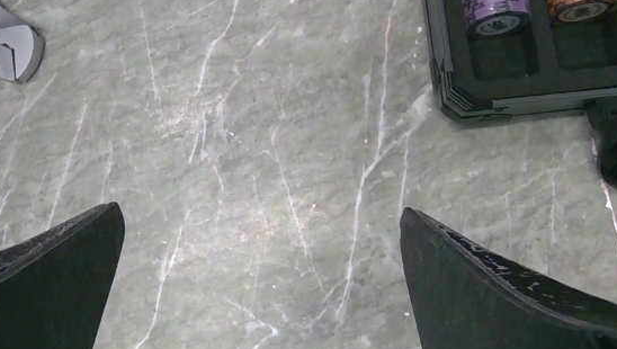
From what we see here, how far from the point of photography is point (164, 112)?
37.8cm

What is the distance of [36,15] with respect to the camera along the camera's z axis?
0.399 meters

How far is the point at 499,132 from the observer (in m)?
0.357

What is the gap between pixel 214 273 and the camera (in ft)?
1.175

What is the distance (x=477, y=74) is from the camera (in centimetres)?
33.4

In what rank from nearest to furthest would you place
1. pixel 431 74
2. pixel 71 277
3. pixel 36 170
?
pixel 71 277 → pixel 431 74 → pixel 36 170

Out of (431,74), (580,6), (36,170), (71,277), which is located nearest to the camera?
(71,277)

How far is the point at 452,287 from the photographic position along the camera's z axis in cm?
10.7

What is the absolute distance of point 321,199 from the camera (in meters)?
0.360

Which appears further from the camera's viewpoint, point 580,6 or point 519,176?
point 519,176

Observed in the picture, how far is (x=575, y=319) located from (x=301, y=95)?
315mm

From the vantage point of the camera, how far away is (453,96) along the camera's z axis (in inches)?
12.31

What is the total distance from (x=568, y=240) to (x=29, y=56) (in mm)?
431

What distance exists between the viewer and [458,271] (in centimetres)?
10.2

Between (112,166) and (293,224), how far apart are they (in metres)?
0.151

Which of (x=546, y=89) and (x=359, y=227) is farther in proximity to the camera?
(x=359, y=227)

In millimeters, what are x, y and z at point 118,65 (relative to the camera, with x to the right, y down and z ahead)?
(-156, -89, 387)

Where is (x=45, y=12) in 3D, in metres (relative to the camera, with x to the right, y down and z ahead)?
(-0.226, -0.139, 0.399)

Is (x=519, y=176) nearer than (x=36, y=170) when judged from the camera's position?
Yes

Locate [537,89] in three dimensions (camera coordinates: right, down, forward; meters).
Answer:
(0.141, -0.053, 0.306)

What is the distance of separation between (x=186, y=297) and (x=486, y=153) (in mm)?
243

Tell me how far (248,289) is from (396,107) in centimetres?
17.3

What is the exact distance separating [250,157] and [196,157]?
0.042 m
